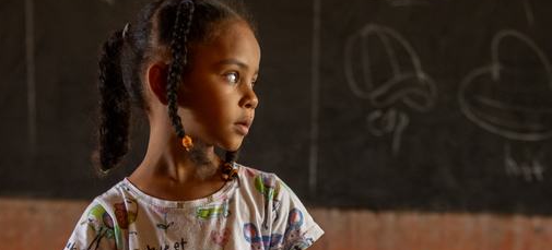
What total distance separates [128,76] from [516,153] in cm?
272

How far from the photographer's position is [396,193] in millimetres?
4749

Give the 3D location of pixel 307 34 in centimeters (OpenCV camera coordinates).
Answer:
(11, -31, 478)

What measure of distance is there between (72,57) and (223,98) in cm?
290

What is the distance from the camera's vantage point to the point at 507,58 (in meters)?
4.75

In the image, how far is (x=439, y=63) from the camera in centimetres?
476

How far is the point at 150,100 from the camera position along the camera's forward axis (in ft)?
7.08

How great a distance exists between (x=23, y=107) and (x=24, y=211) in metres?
0.36

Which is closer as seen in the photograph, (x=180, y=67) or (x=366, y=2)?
(x=180, y=67)

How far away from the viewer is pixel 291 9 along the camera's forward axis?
479 cm

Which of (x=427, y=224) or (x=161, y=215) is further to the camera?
(x=427, y=224)

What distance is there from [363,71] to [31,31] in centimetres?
117

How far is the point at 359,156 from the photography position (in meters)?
4.75

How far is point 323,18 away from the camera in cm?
478

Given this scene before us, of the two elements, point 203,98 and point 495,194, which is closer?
point 203,98

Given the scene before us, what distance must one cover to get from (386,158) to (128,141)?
2.51 meters

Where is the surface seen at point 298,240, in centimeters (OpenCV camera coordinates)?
(3, 18, 212)

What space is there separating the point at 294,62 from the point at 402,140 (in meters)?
0.45

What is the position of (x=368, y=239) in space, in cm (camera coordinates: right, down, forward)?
(32, 39, 476)

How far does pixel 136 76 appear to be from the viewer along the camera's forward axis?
2.20 metres

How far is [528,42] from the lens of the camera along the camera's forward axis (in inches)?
187
